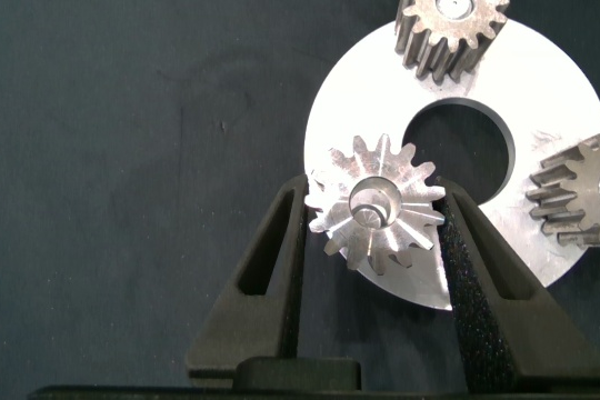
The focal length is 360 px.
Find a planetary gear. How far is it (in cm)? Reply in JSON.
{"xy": [447, 29], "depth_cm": 14.2}
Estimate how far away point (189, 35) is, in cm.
17.9
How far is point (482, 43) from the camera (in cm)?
14.7
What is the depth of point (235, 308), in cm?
7.2
